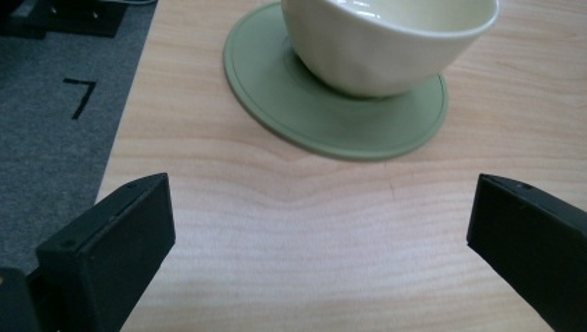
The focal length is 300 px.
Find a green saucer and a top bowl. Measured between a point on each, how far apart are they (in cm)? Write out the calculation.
Green saucer: at (345, 127), depth ≈ 17.9 cm
Top bowl: at (374, 44), depth ≈ 13.6 cm
Offset in the image plane ≈ 3.3 cm
Depth offset = 17.9 - 13.6 = 4.3 cm
Straight-line distance = √(offset in the image plane² + depth offset²) = √(3.3² + 4.3²) = 5.4 cm
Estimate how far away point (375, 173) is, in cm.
17.1
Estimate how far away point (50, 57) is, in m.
0.967
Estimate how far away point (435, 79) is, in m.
0.221
